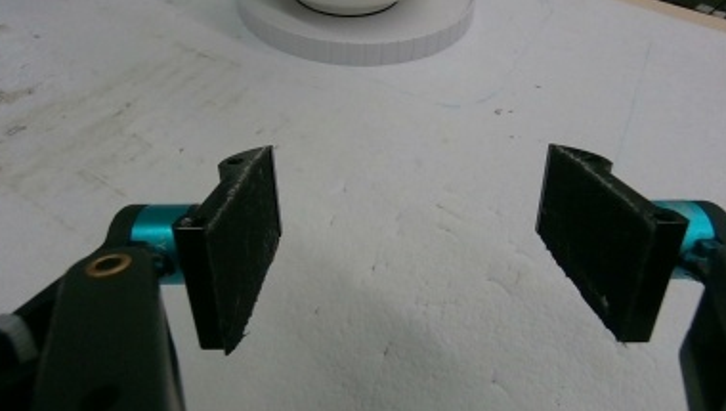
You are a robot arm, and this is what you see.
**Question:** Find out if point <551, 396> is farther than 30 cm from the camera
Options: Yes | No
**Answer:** No

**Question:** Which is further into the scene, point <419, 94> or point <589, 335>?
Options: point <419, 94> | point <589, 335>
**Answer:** point <419, 94>

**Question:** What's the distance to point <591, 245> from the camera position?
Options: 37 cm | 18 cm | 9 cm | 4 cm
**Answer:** 9 cm

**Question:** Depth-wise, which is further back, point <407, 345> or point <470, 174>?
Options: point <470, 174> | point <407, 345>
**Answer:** point <470, 174>

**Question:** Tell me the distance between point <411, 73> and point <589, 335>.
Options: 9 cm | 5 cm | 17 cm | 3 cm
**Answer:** 17 cm

